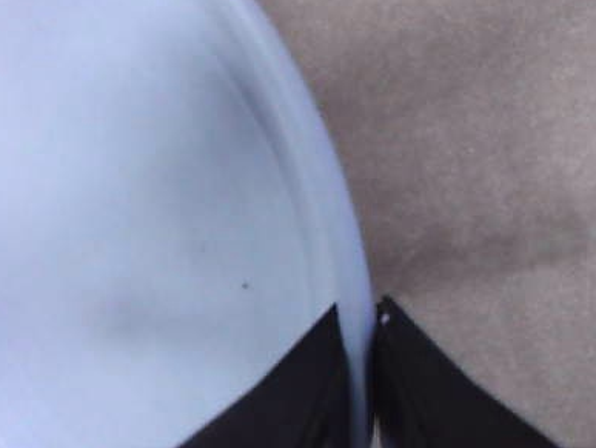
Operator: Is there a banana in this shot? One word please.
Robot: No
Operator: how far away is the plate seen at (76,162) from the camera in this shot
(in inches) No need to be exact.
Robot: 7 inches
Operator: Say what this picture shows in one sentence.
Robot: A close-up of a pale, round-edged dish-like object on a brownish-grey surface, with dark gripper tips at its rim.
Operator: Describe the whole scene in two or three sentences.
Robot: A pale bluish-white object with a curved raised rim fills the left side of the view, with a couple of tiny dark specks on it. The right side is a plain brownish-grey surface with some soft shadowing. Dark gripper fingers come in from the bottom, one on each side of the rim.
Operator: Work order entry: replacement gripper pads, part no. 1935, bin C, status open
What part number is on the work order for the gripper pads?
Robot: Part no. 1935
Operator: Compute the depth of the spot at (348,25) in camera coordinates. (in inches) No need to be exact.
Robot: 13 inches
